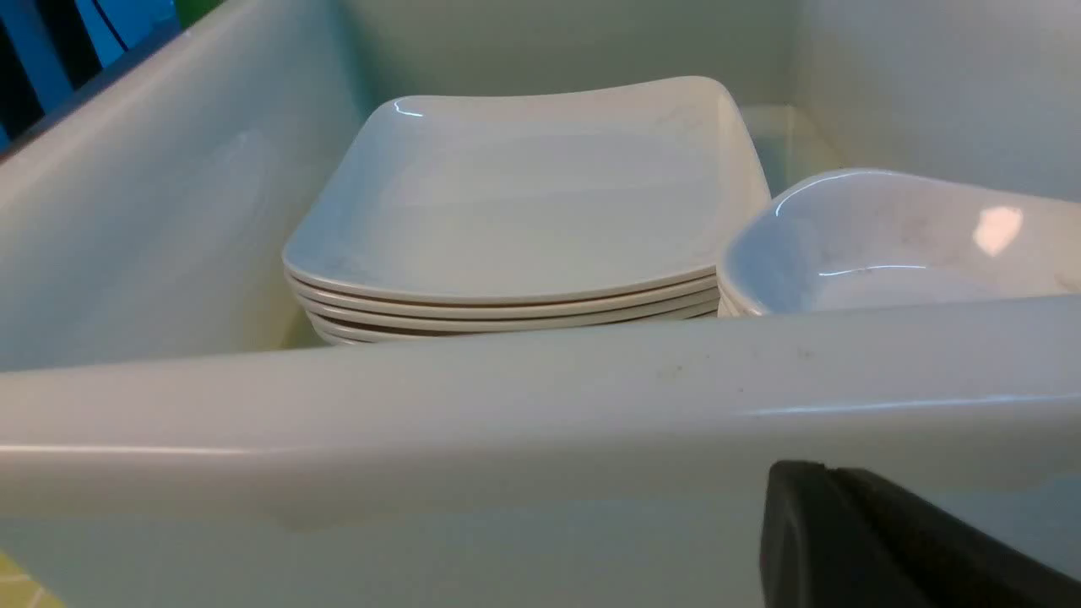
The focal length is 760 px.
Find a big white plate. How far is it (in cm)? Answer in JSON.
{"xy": [564, 197], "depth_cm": 41.7}
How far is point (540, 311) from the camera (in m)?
0.326
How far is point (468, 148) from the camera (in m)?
0.475
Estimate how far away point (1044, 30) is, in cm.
29.8
